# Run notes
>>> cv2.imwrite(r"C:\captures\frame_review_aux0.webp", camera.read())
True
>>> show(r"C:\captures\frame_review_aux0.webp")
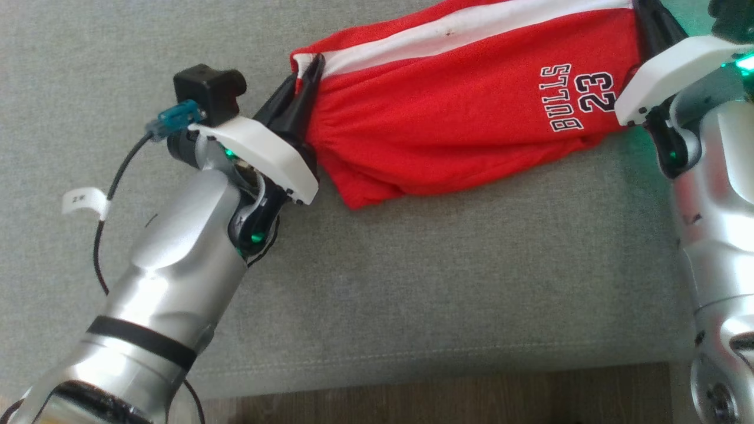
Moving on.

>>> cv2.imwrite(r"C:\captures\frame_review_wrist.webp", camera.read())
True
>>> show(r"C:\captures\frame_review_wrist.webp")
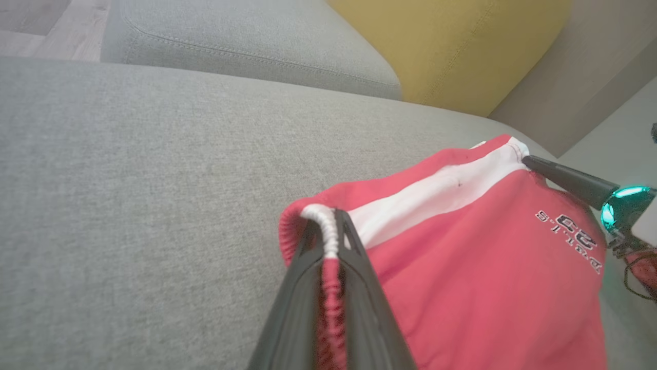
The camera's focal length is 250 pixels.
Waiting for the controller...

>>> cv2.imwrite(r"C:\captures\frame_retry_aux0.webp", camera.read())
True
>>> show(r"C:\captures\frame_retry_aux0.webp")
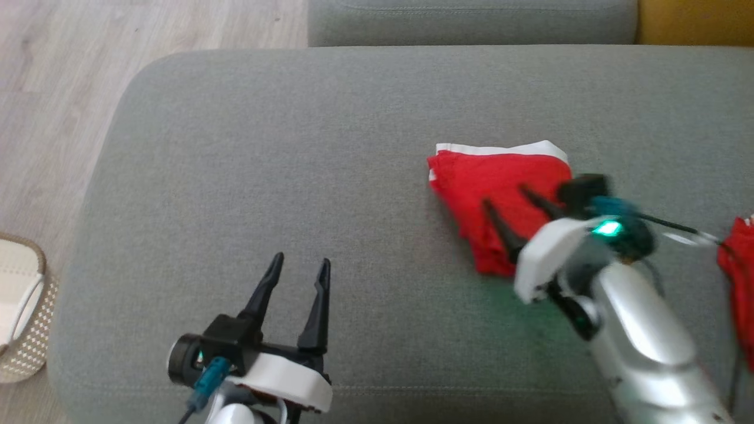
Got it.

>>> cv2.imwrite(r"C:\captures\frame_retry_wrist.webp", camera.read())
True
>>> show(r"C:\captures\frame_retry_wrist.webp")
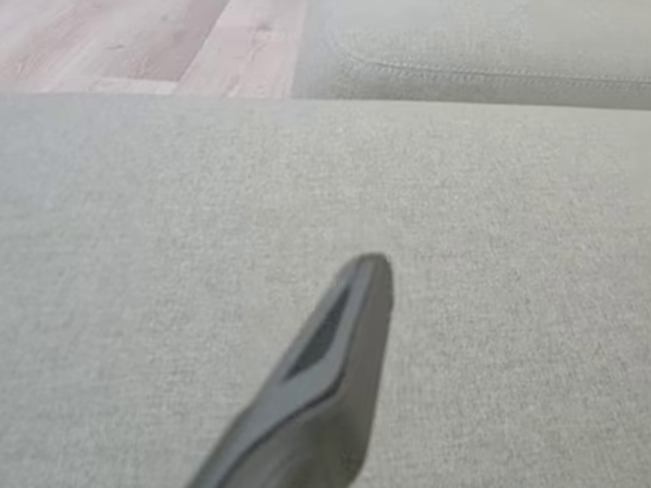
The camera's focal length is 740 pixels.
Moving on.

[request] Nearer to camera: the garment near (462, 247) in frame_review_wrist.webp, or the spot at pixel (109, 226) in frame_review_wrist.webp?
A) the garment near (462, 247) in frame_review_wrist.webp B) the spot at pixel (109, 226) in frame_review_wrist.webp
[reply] B
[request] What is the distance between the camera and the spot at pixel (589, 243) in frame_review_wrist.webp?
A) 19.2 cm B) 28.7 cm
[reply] A
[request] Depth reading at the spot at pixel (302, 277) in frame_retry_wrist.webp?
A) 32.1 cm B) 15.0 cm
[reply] A
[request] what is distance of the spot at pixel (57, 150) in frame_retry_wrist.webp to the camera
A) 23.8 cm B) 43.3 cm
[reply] B
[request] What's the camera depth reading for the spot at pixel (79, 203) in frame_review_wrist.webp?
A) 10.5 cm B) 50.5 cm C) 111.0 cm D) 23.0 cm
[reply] A
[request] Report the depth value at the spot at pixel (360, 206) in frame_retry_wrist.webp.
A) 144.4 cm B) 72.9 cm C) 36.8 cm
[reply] C
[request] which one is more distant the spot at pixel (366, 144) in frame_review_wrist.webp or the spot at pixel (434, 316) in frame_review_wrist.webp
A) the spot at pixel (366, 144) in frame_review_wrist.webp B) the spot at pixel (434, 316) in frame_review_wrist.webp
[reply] A
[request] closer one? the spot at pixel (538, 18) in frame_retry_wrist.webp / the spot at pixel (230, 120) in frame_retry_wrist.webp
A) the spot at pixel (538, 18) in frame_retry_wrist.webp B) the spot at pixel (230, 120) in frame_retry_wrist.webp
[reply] B
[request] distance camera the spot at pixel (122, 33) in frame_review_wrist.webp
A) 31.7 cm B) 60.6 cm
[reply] A
